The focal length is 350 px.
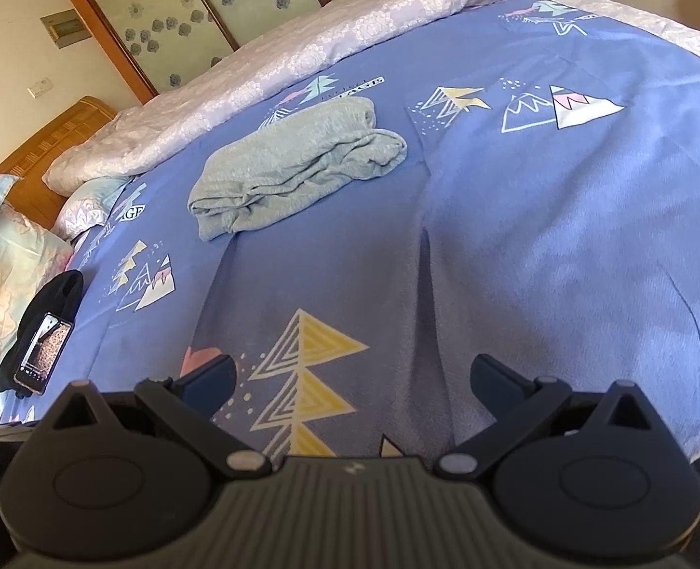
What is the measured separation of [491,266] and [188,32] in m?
2.508

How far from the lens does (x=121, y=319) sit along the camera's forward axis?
437 mm

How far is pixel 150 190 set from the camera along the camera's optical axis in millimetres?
775

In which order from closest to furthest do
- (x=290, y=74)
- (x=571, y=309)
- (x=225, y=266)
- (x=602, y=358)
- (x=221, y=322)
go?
(x=602, y=358), (x=571, y=309), (x=221, y=322), (x=225, y=266), (x=290, y=74)

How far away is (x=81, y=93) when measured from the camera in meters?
1.445

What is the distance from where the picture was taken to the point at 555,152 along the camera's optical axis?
0.896 feet

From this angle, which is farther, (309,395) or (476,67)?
(476,67)

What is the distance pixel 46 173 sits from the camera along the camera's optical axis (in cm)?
104.8

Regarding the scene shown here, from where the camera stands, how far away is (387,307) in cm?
24.4

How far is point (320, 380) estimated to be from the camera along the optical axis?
0.227 m

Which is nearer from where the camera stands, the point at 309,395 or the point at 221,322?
the point at 309,395

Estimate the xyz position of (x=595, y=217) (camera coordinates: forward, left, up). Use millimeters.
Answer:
(210, -174, 46)

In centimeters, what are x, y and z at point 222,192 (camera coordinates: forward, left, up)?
(41.8, 15.8, 11.4)

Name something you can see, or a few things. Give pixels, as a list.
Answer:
- wooden headboard [46, 136]

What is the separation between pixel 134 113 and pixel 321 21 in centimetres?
117.6

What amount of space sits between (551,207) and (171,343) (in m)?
0.372

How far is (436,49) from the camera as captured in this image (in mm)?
578

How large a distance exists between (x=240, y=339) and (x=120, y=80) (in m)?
2.549
